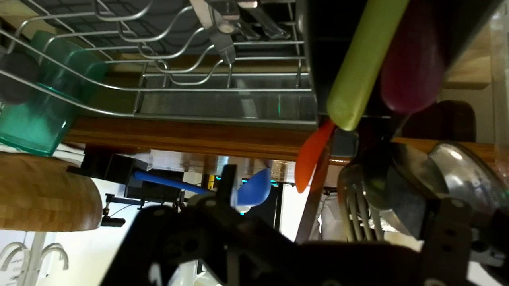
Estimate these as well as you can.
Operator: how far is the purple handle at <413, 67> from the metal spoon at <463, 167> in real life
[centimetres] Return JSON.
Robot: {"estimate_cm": 6.6}
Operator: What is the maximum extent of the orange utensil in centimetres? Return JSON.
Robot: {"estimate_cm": 5.3}
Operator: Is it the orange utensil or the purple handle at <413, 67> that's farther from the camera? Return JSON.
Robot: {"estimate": "orange utensil"}
